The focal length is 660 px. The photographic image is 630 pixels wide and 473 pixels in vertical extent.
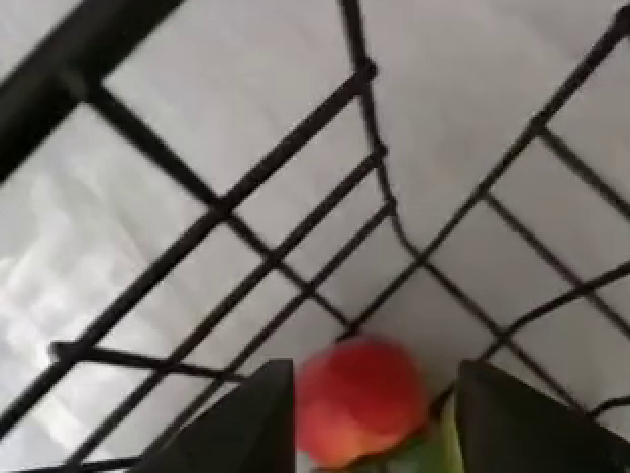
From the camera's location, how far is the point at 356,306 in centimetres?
16.3

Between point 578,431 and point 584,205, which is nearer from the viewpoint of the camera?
point 578,431

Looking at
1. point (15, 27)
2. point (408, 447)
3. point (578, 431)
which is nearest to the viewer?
point (578, 431)

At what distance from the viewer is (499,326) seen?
0.16 m

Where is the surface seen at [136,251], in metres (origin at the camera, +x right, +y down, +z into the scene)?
(-0.046, 0.004, 0.167)

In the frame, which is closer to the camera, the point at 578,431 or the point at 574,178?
the point at 578,431

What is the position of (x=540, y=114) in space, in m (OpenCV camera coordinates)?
(0.056, -0.030, 0.165)

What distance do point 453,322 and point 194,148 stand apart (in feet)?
0.26

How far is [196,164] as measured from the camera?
0.17 meters

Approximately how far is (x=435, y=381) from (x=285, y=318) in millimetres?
40

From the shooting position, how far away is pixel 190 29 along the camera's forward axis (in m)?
0.18

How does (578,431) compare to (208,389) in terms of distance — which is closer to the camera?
(578,431)

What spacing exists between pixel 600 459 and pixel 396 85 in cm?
12.0

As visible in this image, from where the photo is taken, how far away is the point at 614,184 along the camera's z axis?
163 mm

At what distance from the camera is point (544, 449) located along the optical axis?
72 mm

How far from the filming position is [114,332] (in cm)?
16.5

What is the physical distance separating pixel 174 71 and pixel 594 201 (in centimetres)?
11.2

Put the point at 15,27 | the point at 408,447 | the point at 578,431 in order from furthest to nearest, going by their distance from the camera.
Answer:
1. the point at 15,27
2. the point at 408,447
3. the point at 578,431

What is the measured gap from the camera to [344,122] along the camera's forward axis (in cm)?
17.0

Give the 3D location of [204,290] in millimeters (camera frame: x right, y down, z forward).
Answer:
(-28, 14, 165)

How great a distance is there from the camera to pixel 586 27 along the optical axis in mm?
170

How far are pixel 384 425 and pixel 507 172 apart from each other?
0.07m
